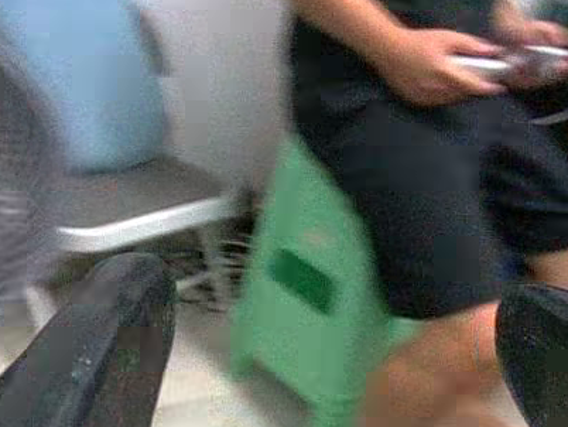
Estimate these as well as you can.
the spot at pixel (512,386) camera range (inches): 3.8
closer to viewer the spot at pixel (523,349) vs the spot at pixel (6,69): spot at pixel (523,349)
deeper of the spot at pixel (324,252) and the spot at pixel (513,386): spot at pixel (324,252)
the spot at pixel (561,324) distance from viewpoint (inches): 3.1
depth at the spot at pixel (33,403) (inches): 2.3
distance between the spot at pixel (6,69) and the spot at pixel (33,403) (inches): 17.9
